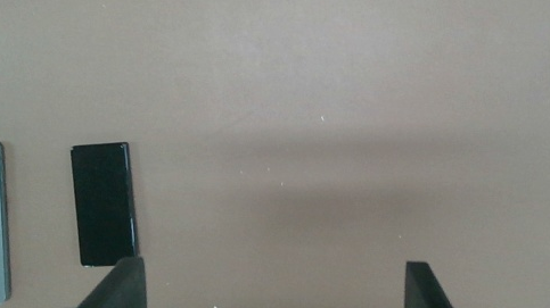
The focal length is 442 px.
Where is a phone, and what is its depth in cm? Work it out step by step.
Location: (102, 202)
Edges: (75, 207), (134, 202)
Apparent size = √((134 - 75)² + (207 - 202)²) = 59 px
Real size ≈ 7.7 cm
Depth = focal length × real size / apparent size = 442 × 7.7 / 59 = 57.7 cm
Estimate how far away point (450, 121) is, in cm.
55.2
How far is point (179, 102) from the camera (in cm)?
55.5
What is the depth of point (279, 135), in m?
0.556
